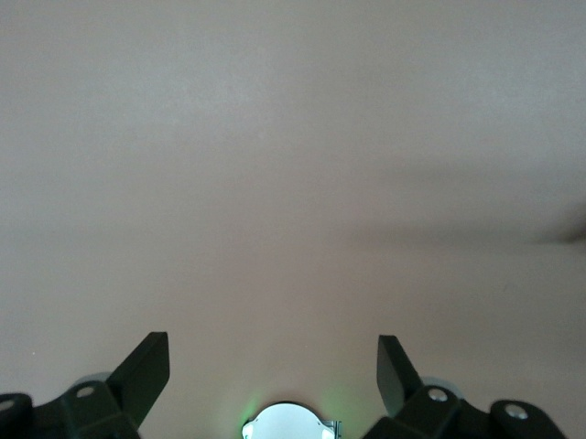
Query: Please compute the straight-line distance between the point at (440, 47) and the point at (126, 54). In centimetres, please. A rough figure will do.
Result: 47
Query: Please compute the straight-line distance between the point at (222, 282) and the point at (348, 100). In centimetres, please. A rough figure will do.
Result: 37
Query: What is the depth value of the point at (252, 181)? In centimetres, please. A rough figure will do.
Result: 58
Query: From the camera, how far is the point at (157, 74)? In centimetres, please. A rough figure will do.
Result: 55
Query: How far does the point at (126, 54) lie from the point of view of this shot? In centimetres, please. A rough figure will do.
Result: 54
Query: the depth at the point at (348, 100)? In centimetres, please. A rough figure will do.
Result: 54
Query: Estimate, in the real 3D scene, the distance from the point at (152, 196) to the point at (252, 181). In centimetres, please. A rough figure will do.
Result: 18
